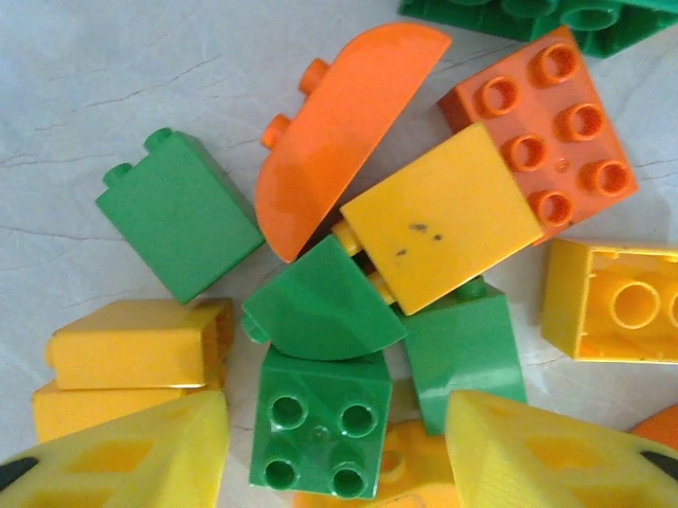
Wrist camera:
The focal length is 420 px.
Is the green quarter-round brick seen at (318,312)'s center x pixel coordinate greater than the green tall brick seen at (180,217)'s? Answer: yes
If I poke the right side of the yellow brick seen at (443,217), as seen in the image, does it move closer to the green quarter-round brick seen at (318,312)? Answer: yes
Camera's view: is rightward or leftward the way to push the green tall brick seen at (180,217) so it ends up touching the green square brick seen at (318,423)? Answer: rightward
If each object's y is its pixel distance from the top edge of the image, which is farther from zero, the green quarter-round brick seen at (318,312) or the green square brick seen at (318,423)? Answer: the green square brick
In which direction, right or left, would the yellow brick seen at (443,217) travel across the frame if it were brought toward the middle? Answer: left
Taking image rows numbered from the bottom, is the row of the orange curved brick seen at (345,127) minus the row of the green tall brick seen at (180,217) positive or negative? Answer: positive
